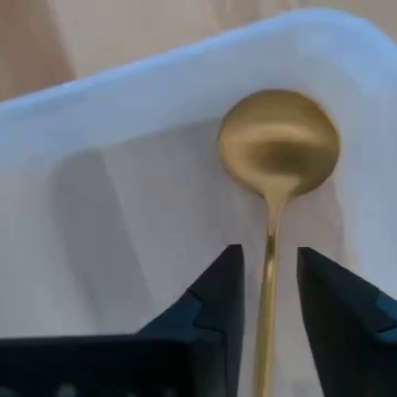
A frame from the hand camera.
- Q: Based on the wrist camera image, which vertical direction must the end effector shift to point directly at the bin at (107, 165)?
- up
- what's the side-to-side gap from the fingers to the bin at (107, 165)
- 2.6 inches left
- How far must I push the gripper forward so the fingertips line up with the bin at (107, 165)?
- 1.7 inches
